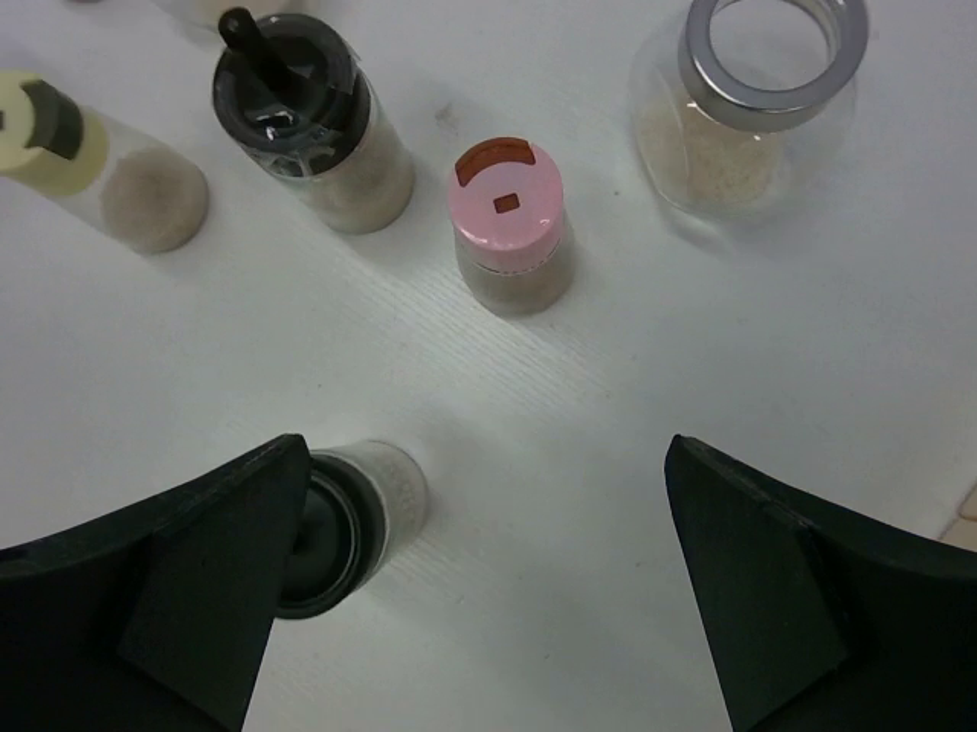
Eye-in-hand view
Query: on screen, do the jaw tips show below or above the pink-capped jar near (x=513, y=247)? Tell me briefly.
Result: In the picture, the jaw tips are below the pink-capped jar near (x=513, y=247).
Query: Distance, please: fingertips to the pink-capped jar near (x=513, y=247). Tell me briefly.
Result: About 106 mm straight-line.
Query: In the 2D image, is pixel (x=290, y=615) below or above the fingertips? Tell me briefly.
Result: In the 2D image, pixel (x=290, y=615) is below the fingertips.
